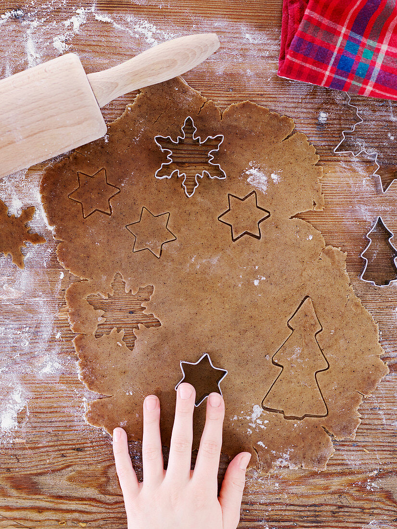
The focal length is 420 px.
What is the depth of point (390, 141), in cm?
36.5
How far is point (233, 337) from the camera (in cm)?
36.3
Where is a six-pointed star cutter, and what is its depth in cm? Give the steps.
Position in the image: (213, 367)
Endpoints: (182, 360), (222, 396)
Size in pixels = sqrt((222 - 182)^2 + (396 - 360)^2) = 54 px
Physical size ≈ 4.6 cm
Depth = focal length * physical size / size in pixels = 420 * 4.6 / 54 = 35.8 cm
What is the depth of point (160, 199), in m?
0.358
